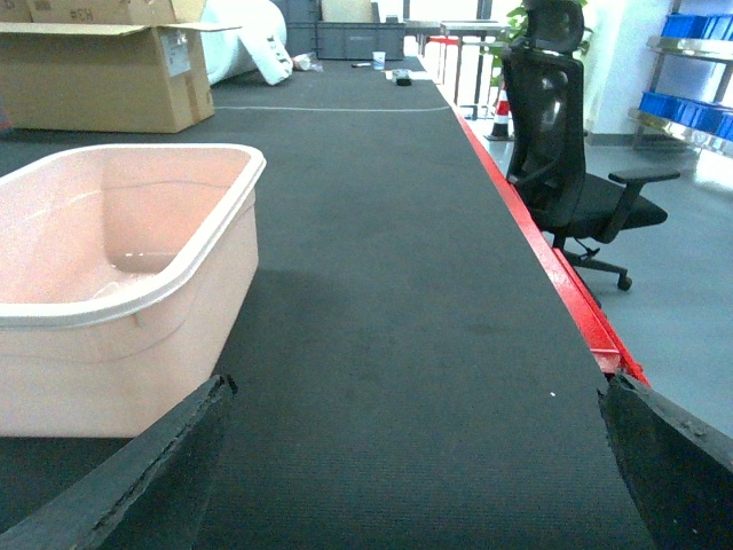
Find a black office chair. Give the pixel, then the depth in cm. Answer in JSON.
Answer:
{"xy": [573, 150], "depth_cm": 152.3}

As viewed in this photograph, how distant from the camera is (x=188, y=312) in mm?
322

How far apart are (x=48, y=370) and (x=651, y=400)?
327 millimetres

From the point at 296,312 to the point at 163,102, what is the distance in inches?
36.01

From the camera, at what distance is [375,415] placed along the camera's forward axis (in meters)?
0.382

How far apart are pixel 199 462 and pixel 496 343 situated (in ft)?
1.337

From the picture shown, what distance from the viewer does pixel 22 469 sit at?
0.335 m

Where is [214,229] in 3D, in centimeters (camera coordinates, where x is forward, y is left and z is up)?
(33.9, 11.7, 4.0)

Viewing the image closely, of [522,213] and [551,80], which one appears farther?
[551,80]

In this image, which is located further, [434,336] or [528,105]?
[528,105]

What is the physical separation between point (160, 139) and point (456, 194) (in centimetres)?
77.3

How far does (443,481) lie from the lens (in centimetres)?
33.5

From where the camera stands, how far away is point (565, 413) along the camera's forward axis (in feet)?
1.266

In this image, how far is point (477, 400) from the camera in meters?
0.397

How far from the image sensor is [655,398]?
8.7 centimetres

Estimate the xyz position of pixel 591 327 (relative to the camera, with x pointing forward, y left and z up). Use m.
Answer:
(0.489, -0.235, -0.046)

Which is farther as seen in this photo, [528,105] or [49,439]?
[528,105]

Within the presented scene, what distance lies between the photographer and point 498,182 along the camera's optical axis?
886 millimetres
